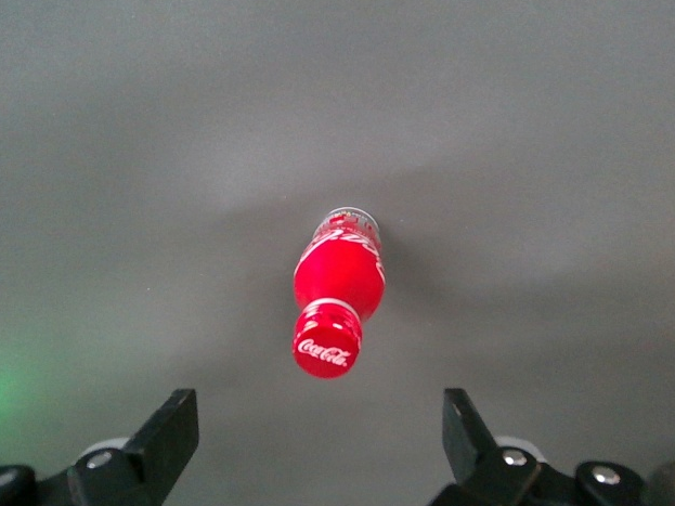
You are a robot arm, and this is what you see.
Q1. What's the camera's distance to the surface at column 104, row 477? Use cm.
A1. Approx. 9.2 cm.

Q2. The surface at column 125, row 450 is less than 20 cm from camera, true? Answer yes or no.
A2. Yes.

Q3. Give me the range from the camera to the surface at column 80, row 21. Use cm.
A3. Approx. 31.7 cm.

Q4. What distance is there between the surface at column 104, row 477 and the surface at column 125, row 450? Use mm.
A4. Approx. 15 mm.

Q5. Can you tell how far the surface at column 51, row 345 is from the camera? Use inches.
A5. Approx. 15.4 in.

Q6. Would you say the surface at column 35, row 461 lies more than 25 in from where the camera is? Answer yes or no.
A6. No.

